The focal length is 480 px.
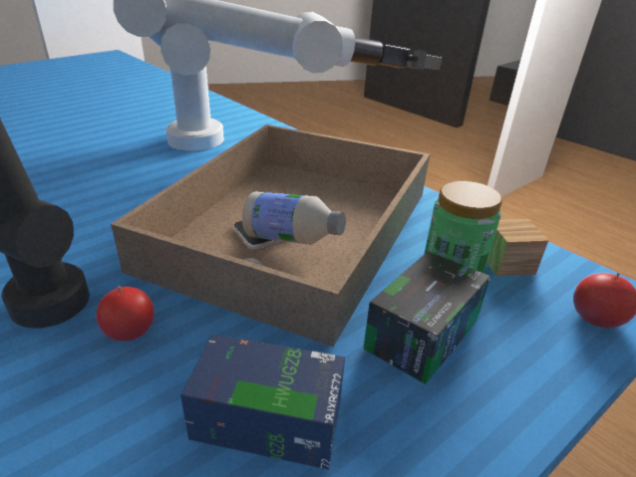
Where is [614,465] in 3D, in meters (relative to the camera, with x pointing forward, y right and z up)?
(1.127, 0.672, -0.517)

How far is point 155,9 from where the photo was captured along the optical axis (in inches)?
32.46

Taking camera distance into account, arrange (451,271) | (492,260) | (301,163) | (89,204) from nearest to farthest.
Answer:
(451,271), (492,260), (89,204), (301,163)

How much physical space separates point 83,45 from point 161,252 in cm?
156.4

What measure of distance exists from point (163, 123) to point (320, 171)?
1.426 feet

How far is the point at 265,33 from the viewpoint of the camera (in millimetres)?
869

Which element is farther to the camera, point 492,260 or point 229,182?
point 229,182

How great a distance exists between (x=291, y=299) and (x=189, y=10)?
594 millimetres

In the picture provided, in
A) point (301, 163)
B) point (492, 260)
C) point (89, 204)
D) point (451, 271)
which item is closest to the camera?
point (451, 271)

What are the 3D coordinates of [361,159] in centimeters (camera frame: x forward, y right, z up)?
(84.4, 7.3, 13.4)

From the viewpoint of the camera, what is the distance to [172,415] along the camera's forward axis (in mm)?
441

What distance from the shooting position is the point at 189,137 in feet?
3.102

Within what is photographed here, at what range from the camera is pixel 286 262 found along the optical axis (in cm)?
65.3

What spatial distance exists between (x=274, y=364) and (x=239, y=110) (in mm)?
895

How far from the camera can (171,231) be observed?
689 millimetres

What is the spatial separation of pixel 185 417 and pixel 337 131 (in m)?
2.593

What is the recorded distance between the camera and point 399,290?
508 millimetres

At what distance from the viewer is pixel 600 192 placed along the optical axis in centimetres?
230.9

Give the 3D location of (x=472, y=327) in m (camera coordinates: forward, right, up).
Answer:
(0.563, 0.175, -0.102)

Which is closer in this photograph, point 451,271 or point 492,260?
point 451,271

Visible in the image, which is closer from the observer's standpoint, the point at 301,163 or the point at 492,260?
the point at 492,260

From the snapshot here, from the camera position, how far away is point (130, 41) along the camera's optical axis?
73.94 inches

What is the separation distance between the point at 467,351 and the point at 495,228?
0.148 metres
